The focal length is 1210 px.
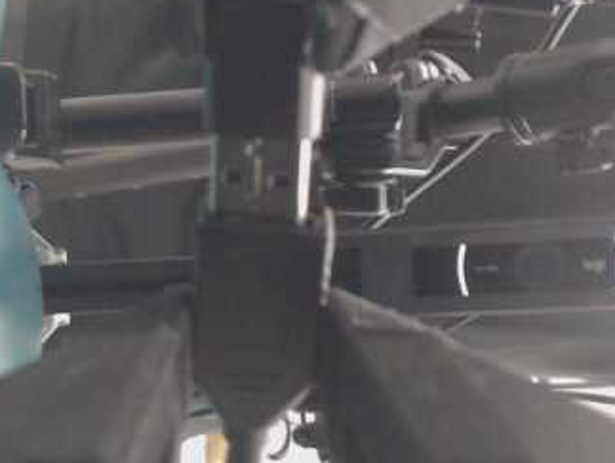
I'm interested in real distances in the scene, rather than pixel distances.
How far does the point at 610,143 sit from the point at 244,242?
1.264ft

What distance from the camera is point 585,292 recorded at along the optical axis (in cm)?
47.3

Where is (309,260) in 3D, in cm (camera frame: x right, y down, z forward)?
(0.0, 0.4, 15.5)

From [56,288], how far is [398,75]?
0.603 ft

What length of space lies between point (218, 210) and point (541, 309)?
338 millimetres

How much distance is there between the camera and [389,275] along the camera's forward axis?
473 millimetres

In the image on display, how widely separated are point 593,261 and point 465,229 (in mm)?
49

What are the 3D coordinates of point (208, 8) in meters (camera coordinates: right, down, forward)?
(-0.012, -0.027, 0.147)

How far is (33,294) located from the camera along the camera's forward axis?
49.1cm

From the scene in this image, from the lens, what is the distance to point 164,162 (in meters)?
0.69

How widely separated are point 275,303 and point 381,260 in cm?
32.0

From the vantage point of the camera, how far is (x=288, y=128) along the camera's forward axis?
0.506 feet

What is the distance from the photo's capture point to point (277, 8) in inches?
5.34

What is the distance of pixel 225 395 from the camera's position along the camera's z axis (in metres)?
0.16

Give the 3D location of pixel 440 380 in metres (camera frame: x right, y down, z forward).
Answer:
(0.012, 0.013, 0.107)

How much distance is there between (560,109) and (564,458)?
44.5 cm

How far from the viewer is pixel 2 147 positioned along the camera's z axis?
1.562ft

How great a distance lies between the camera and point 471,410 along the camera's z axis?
97 millimetres
